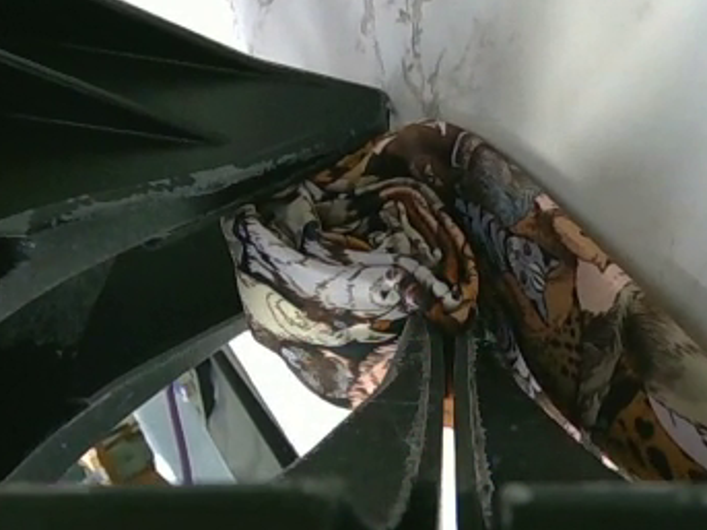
Query: Less than 30cm from the camera: is that where the spot at 384,341 is?
1: Yes 2: No
Result: 1: Yes
Query: Estimate the real-world distance between the spot at 543,232 and the spot at 405,320.
1: 3cm 2: 6cm
Result: 1: 3cm
Query: Could you estimate how far the spot at 15,265 is from the camera?
1: 6cm 2: 28cm 3: 13cm
Result: 3: 13cm
Query: What is the depth value of the spot at 188,454?
1: 91cm 2: 29cm 3: 62cm 4: 42cm
Result: 3: 62cm
Query: So how far away from us is the spot at 405,320 in this picture?
1: 14cm 2: 30cm
Result: 1: 14cm
